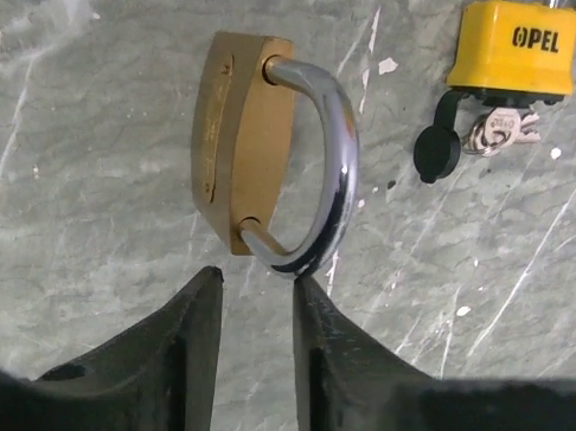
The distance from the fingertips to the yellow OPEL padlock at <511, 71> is 13.4 cm.
